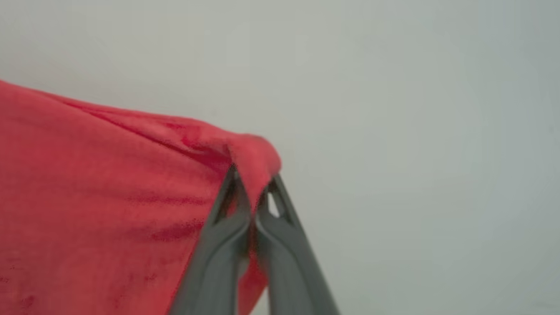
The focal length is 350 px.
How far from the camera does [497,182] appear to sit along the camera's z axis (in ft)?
1.24

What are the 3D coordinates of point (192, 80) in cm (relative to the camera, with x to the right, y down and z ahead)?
(-8.3, -7.3, 32.4)

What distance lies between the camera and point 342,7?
1.034ft

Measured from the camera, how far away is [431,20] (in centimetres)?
32.4

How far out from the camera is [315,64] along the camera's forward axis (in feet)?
1.08

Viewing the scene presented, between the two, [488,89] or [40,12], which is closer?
[40,12]

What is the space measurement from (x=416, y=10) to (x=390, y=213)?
20.6 centimetres

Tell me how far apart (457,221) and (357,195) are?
110 mm

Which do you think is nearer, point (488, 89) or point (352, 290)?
point (488, 89)

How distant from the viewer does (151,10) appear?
29.8 centimetres

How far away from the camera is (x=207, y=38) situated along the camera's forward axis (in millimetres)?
311

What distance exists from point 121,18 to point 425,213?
361 millimetres

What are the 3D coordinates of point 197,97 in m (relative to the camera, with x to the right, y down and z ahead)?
(-0.080, -0.058, 0.332)

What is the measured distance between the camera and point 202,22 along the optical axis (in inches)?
12.05

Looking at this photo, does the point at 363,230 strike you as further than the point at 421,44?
Yes

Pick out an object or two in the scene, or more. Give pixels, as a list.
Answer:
- garment (6, 220)

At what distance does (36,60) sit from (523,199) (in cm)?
50.7

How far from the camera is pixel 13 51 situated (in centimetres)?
29.8
